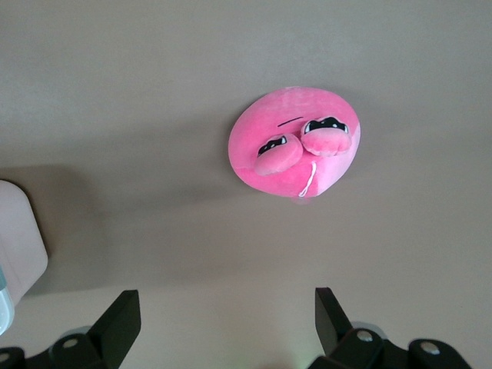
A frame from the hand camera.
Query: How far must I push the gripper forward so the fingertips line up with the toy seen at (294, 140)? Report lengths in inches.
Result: 7.2
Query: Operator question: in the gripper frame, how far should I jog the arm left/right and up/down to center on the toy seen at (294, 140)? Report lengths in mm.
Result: right 65 and up 90
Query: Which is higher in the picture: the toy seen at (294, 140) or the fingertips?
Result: the toy seen at (294, 140)
